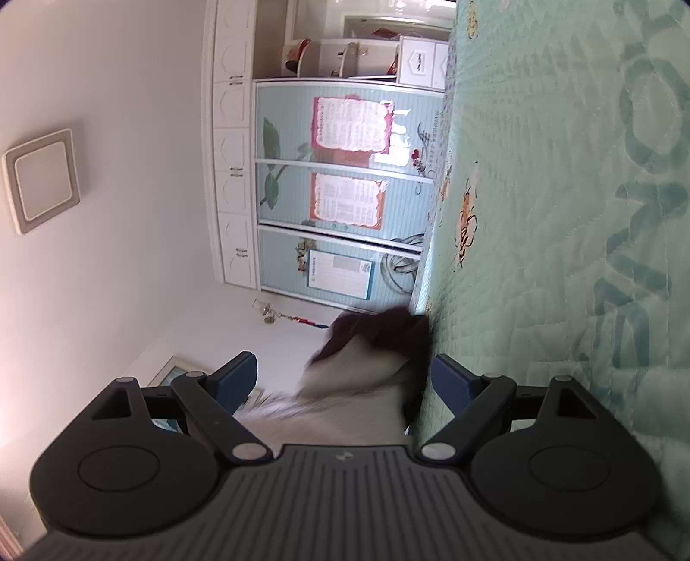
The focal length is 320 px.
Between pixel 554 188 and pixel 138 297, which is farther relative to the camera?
pixel 138 297

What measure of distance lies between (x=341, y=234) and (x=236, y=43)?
6.620 feet

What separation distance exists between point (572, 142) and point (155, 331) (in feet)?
10.082

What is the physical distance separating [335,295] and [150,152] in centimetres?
215.7

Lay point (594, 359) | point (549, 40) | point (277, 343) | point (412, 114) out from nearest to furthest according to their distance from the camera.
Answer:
point (594, 359)
point (549, 40)
point (412, 114)
point (277, 343)

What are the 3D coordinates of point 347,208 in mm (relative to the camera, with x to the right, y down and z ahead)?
(22, -620, 2734)

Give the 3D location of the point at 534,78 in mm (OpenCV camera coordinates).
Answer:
(112, -120, 138)

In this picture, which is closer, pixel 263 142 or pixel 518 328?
pixel 518 328

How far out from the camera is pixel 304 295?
3284 mm

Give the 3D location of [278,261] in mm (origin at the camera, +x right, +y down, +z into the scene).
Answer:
(-661, -186, 3166)

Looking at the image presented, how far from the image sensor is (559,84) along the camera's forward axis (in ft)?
0.346

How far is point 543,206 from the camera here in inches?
5.24

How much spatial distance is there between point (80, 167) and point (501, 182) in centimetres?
229.3

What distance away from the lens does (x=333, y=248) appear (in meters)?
2.947

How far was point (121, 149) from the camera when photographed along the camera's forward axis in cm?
174.9

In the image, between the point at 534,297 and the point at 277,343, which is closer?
the point at 534,297

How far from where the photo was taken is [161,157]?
2160mm

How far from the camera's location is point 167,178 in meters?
2.297

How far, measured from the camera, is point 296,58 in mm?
2261

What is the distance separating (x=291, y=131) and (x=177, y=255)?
1.500m

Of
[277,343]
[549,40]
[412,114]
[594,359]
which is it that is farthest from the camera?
[277,343]

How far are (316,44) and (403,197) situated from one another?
1645mm

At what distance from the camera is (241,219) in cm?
298.3
